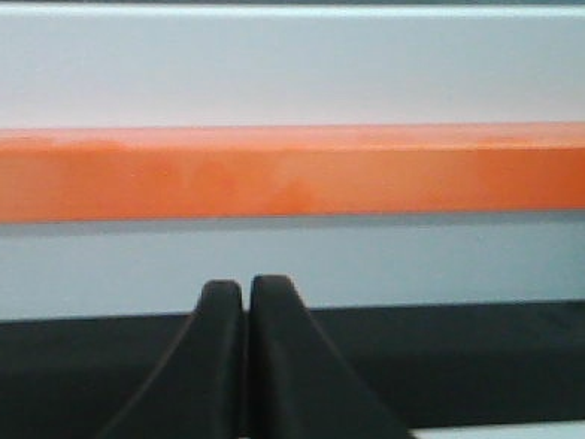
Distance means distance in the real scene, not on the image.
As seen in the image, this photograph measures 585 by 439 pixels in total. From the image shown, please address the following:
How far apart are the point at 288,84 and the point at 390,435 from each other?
165 mm

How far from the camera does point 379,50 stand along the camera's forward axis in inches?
9.05

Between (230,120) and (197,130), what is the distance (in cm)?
1.2

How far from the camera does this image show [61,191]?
20.6cm

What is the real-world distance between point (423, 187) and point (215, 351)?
0.143 metres

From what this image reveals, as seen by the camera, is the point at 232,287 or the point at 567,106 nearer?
the point at 232,287

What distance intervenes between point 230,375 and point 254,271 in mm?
158

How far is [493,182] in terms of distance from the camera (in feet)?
0.748

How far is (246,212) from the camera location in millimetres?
218

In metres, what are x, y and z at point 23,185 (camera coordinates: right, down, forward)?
(-0.076, -0.009, 0.204)

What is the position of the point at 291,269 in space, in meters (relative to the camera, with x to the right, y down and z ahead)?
(0.000, 0.017, 0.249)

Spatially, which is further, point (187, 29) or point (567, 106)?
point (567, 106)

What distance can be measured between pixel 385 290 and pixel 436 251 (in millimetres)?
22

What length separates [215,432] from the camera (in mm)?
77

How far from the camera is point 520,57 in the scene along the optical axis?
23.8 centimetres

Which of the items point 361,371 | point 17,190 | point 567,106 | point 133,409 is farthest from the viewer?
point 361,371

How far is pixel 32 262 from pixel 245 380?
0.152 meters

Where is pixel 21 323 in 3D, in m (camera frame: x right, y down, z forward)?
(-0.089, 0.034, 0.243)

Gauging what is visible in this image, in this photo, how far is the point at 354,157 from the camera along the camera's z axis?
21.9cm

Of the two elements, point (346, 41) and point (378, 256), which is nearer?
point (346, 41)

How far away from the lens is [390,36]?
228 mm

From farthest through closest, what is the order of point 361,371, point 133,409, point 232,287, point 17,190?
1. point 361,371
2. point 17,190
3. point 232,287
4. point 133,409

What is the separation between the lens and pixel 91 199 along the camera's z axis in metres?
0.208
